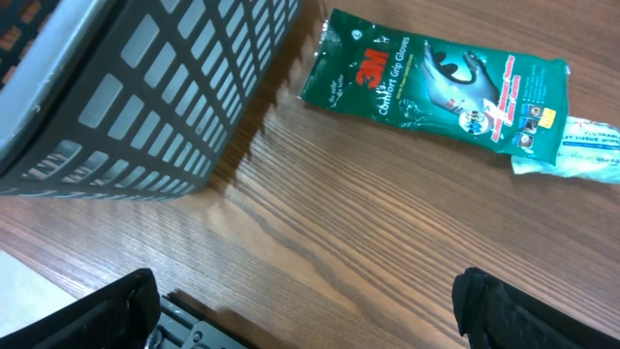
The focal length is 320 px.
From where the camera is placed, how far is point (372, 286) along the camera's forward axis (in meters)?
0.354

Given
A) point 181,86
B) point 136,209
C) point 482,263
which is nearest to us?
point 181,86

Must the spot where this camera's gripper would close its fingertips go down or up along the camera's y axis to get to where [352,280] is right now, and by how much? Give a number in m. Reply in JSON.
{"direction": "down", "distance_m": 0.086}

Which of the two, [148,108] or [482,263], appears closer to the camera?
[148,108]

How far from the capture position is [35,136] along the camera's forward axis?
12.6 cm

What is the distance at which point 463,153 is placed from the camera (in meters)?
0.383

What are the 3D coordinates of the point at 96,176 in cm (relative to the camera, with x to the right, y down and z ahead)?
(-12.8, 0.1, 18.6)

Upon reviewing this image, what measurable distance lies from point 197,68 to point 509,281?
383mm

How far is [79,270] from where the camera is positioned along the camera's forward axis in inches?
14.57

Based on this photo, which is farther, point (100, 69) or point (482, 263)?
point (482, 263)

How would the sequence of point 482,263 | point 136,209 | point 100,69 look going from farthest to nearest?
1. point 136,209
2. point 482,263
3. point 100,69

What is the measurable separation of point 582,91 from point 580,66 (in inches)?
1.42

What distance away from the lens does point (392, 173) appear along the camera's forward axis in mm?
381

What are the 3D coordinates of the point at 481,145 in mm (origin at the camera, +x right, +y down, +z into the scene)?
(193, -33, 352)

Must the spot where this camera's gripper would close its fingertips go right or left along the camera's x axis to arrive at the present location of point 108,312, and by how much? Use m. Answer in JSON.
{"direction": "left", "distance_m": 0.047}

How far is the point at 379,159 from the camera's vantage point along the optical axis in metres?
0.385

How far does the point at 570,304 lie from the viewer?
13.49 inches

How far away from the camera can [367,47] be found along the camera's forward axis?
40.3 cm

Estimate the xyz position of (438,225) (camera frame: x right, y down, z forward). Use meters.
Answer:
(0.149, 0.058, 0.366)

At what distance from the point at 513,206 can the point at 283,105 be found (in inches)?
12.00

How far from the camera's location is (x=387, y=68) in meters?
0.391

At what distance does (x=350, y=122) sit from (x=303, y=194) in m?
0.108

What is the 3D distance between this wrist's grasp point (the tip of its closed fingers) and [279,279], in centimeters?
28.0

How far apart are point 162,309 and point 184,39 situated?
0.938 ft

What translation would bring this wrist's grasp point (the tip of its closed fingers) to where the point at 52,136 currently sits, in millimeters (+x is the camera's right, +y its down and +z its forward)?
(-111, -51, 40)

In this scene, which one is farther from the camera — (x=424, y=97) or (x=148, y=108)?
(x=424, y=97)

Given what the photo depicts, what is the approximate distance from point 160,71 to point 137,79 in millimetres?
19
